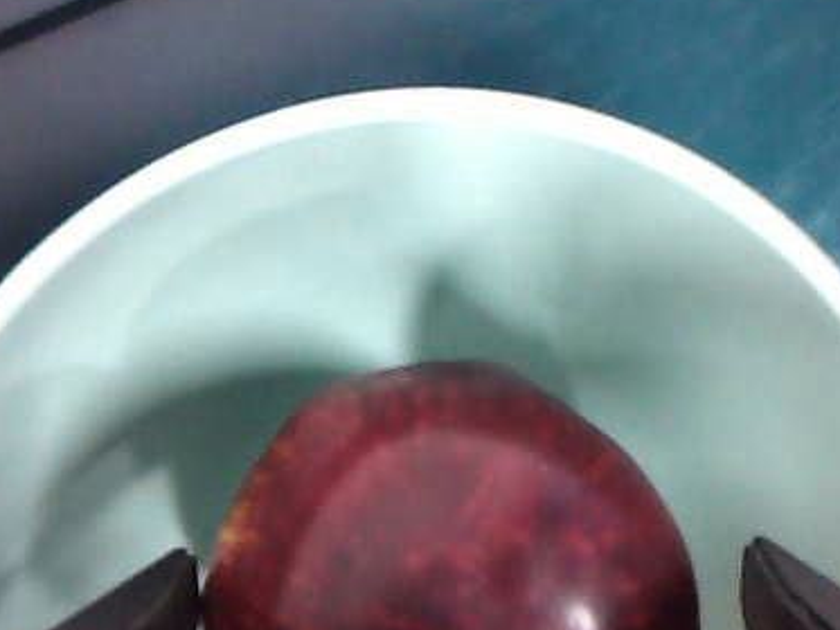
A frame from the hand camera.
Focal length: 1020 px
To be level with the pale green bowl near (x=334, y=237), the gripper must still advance 1.0 inches.
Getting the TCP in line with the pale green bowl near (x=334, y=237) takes 0.8 inches left and 1.4 inches up.
